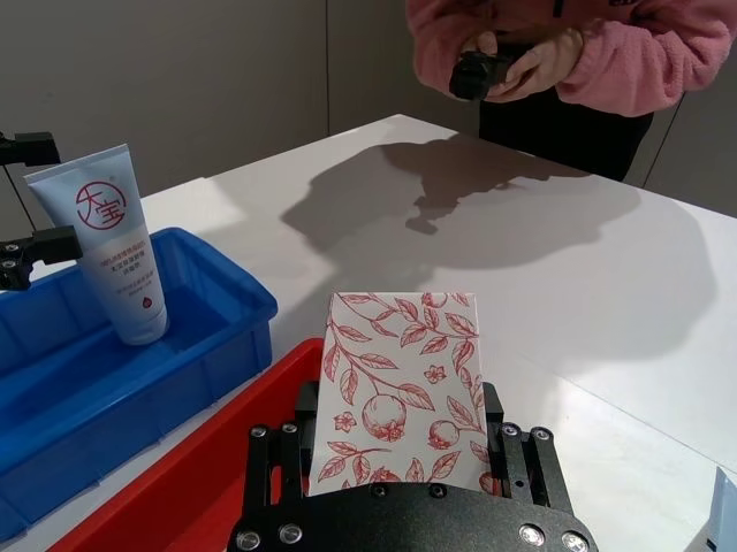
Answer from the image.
1. what is distance of the box at pixel column 396, row 373 to the camera
[1] 6.3 inches
[2] 3.6 inches
1
2. Compare the depth of the point at column 106, row 192 and the point at column 122, row 109; which is closer to the camera?
[1] the point at column 122, row 109
[2] the point at column 106, row 192
2
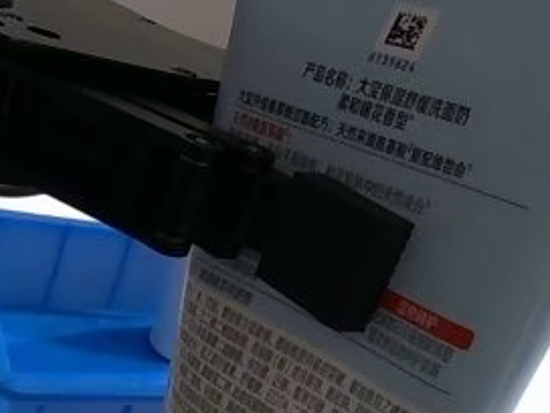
3. what is distance of the point at column 490, row 333 to the camera
[1] 9.9 inches
[2] 19.2 inches
[3] 5.1 inches
3
